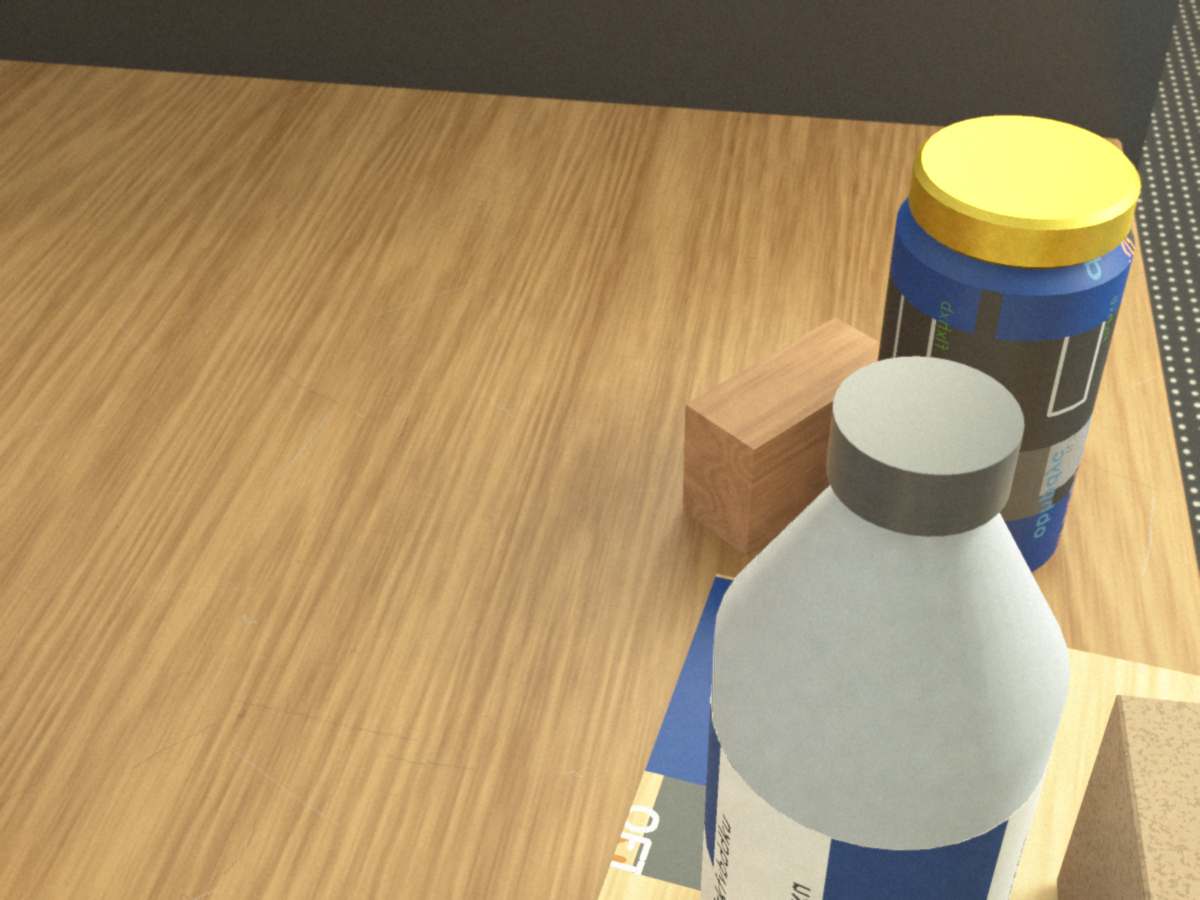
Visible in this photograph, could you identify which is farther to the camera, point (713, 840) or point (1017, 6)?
point (1017, 6)

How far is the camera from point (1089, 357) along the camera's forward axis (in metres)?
0.397

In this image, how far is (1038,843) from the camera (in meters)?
0.380

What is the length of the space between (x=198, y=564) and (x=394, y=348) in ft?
0.411

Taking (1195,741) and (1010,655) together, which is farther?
(1195,741)

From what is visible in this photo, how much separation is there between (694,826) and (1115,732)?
0.115m

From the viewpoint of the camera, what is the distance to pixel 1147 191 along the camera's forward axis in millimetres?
2468

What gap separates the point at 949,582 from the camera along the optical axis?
0.237m

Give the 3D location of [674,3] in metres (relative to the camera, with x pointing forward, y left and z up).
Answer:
(0.664, -0.034, 0.202)

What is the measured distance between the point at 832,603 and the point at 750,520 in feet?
0.694

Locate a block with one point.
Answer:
(768, 436)

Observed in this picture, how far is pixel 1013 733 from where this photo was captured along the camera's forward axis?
0.810ft

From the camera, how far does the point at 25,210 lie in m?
0.634

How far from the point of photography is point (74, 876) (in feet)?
1.241

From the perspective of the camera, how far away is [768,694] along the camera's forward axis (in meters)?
0.253

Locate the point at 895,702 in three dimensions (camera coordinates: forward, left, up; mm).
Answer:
(241, -49, -42)

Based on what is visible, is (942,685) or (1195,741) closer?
(942,685)

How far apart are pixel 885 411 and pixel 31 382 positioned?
0.399 m
